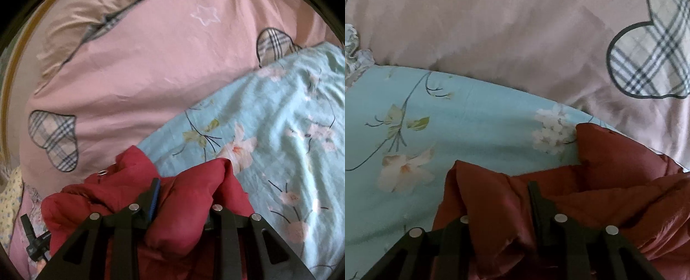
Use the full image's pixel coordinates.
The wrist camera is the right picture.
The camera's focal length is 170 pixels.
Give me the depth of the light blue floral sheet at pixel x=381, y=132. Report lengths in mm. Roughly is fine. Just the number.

162

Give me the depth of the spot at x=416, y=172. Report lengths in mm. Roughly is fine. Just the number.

159

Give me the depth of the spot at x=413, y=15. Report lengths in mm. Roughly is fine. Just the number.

150

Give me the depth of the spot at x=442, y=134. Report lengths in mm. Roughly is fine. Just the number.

183

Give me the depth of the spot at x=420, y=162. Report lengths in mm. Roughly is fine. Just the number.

164

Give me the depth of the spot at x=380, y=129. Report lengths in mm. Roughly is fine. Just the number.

164

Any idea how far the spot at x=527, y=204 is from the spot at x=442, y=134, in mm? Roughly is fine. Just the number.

135

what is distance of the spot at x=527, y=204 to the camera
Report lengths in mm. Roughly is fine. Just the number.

95

